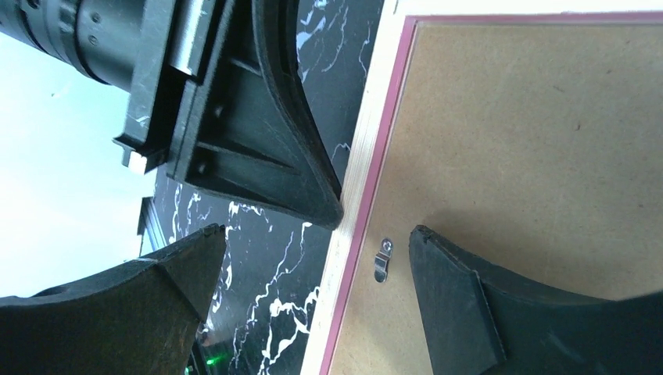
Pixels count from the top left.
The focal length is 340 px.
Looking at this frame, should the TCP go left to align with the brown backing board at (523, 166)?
No

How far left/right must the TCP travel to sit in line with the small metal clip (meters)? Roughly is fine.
The side-to-side move that centers the gripper on the small metal clip is 0.03 m to the right.

